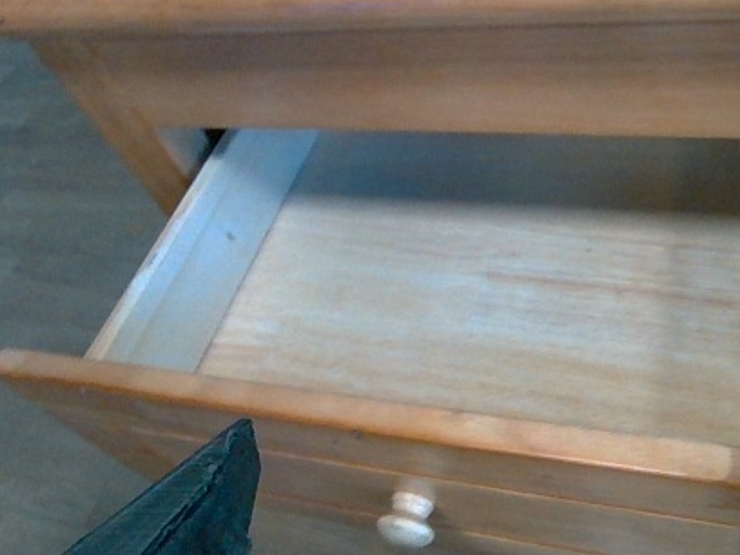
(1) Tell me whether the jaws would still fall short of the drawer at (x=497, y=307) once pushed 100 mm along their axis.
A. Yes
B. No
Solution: A
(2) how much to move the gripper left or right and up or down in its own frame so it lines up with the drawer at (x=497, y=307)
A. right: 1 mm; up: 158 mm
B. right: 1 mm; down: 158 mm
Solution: B
